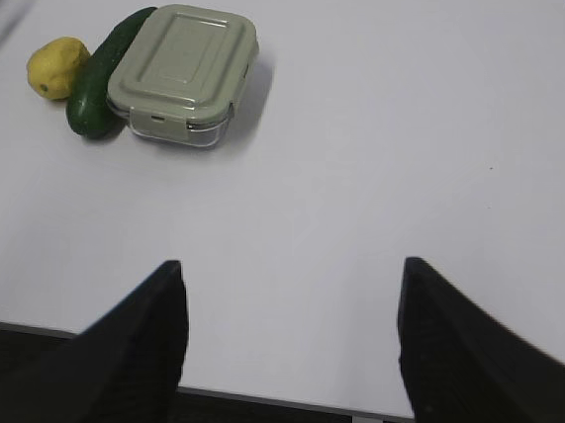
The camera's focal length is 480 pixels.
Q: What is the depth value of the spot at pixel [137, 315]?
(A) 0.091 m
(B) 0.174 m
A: A
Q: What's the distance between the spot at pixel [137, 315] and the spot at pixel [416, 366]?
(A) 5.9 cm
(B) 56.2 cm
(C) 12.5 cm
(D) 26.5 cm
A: A
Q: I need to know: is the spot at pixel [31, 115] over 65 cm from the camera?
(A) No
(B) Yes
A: A
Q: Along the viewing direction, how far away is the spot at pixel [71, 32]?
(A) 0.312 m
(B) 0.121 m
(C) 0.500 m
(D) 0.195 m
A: C
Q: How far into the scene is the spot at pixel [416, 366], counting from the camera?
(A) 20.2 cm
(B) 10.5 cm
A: B
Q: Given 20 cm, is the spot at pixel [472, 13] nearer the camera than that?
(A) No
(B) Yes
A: A
